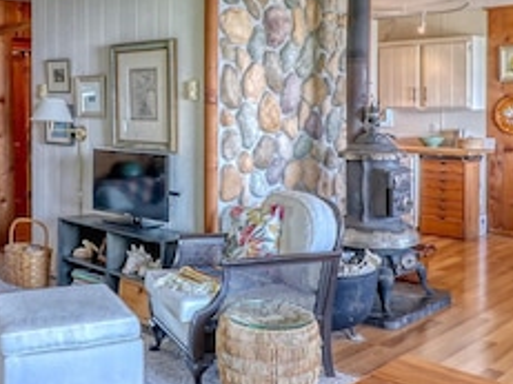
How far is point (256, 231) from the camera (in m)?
3.473
